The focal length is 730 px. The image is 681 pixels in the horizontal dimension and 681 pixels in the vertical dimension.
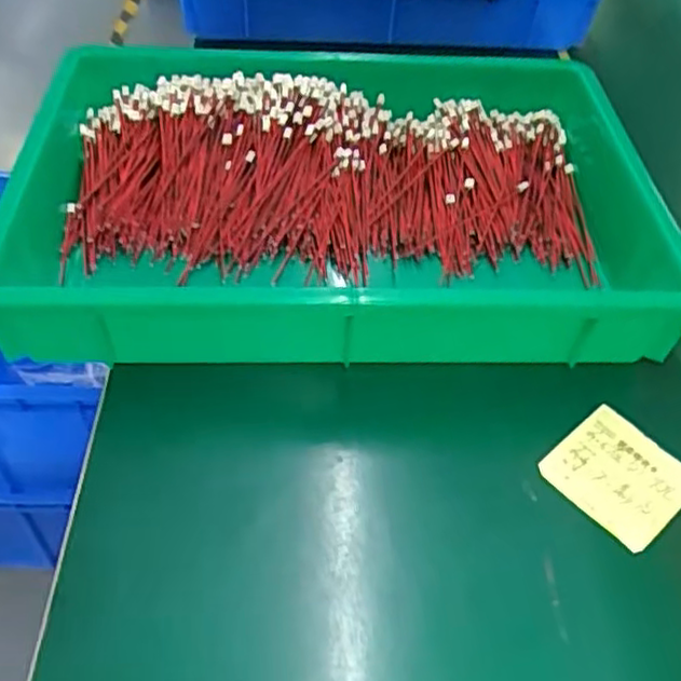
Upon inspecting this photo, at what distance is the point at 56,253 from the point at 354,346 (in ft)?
0.787

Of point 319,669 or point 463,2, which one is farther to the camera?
point 463,2

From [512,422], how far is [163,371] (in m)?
0.231

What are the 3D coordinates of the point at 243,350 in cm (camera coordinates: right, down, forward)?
(-6.3, 0.6, 47.6)

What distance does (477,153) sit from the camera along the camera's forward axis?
2.075 feet

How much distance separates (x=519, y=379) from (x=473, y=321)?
6.9 cm

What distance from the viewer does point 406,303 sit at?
435 millimetres

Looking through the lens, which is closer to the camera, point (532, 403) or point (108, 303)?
point (108, 303)

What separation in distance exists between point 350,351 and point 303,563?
5.64 inches

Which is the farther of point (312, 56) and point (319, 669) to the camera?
point (312, 56)

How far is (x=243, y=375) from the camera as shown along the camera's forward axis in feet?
1.612

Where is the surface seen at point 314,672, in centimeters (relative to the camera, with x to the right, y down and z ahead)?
(-1.2, 16.1, 36.1)

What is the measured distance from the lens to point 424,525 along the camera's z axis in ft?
1.405

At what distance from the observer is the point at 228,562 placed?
1.297ft

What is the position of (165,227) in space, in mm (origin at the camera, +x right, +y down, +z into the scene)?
(-134, -87, 557)

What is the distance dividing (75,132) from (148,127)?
59 mm

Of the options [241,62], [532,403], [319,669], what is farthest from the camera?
[241,62]

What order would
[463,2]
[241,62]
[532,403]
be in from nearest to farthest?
1. [532,403]
2. [241,62]
3. [463,2]

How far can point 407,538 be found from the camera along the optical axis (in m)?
0.419

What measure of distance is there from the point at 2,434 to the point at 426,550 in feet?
2.187

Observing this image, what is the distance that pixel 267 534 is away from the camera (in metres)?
0.409

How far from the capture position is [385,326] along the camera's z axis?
453 mm

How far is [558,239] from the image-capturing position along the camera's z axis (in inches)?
22.93
